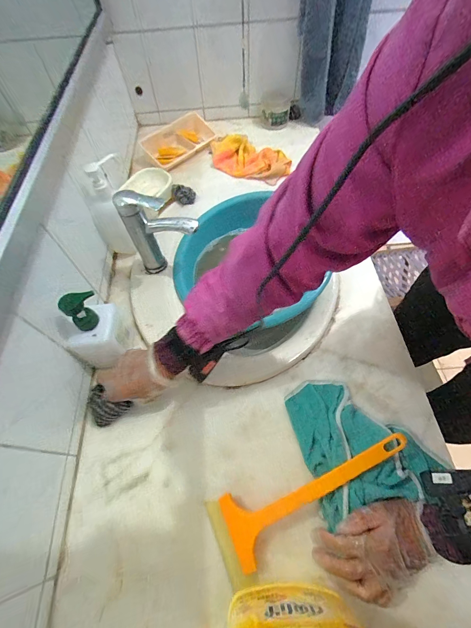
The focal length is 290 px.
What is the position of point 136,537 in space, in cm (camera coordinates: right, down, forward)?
(-14.5, 33.0, 42.8)

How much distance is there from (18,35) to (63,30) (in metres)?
0.130

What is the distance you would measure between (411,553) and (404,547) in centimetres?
1.4

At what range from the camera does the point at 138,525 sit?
43.4cm

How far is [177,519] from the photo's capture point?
435 mm

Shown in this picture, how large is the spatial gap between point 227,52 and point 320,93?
0.327 metres

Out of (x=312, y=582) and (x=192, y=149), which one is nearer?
(x=312, y=582)

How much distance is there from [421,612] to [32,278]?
710 mm

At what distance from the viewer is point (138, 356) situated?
473 mm

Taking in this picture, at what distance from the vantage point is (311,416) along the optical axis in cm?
48.3

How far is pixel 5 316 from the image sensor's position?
1.204 feet

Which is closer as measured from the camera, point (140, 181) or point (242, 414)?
point (242, 414)

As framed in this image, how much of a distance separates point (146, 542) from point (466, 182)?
552 millimetres

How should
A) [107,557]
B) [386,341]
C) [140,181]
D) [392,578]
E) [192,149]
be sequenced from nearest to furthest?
1. [392,578]
2. [107,557]
3. [386,341]
4. [140,181]
5. [192,149]

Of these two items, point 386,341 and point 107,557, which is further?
point 386,341

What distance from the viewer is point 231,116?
0.966 m

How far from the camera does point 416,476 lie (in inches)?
16.24

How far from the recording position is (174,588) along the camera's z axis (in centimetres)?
40.1

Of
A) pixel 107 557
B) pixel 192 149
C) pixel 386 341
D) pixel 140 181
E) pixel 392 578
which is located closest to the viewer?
pixel 392 578

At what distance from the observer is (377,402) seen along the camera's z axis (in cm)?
50.9

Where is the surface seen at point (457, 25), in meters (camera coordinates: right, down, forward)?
(0.096, -0.125, 0.125)

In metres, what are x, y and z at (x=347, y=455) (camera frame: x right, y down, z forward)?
(0.165, 0.207, 0.426)

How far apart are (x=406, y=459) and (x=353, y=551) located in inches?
5.92
